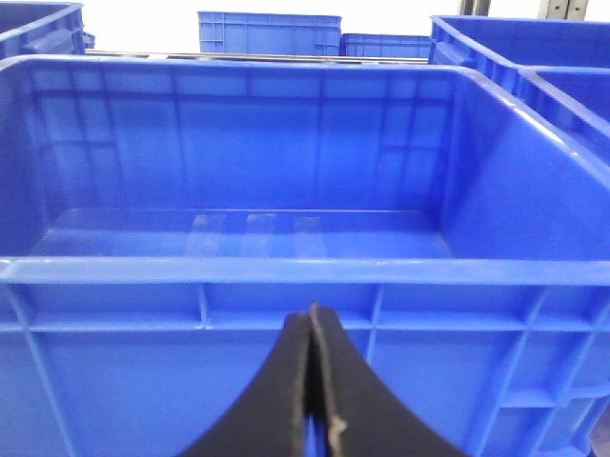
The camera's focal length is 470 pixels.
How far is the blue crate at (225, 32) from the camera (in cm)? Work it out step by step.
True size ≈ 40.7 cm
Edges: (200, 31), (340, 36)
Size in the image = √((340 − 200)² + (36 − 31)²) = 140 px
Distance from the camera = focal length × true size ÷ size in the image = 470 × 40.7 ÷ 140 = 136.6 cm
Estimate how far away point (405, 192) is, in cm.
51.0
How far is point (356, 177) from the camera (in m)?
0.497
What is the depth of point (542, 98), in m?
0.402
